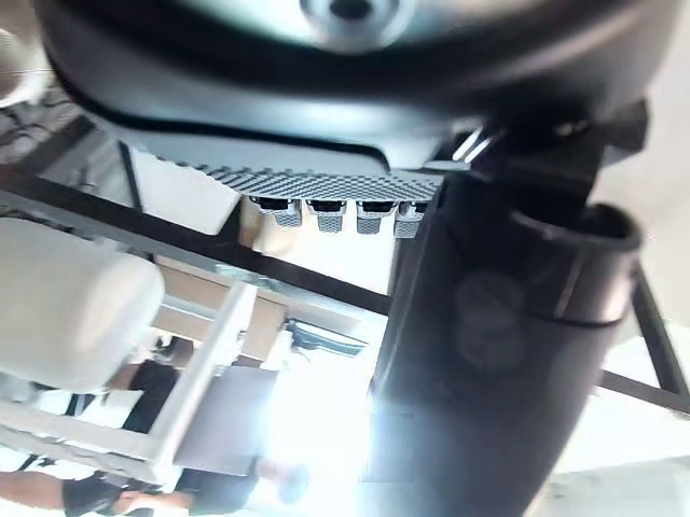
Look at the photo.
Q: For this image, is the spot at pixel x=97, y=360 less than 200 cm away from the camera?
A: yes
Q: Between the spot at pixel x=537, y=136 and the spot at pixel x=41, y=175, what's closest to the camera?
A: the spot at pixel x=537, y=136
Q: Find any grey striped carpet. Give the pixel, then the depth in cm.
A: I can't spot any grey striped carpet.
